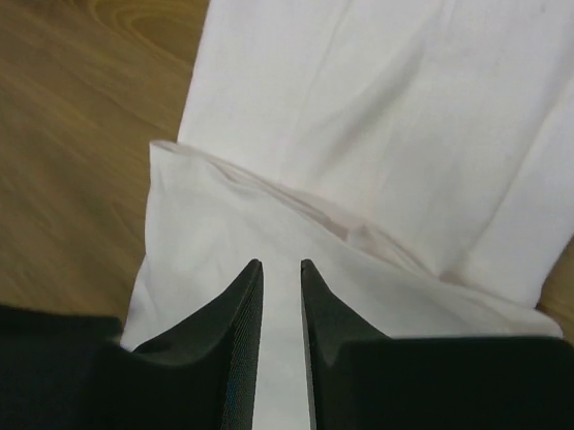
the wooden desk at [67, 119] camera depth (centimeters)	38.5
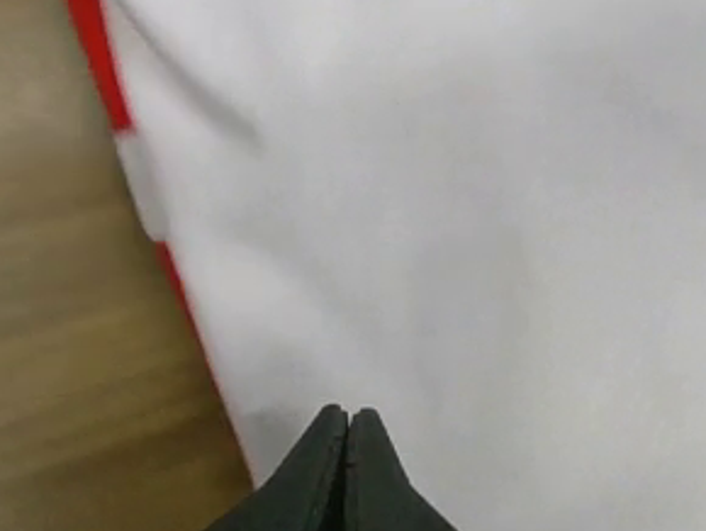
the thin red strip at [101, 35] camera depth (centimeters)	15.7
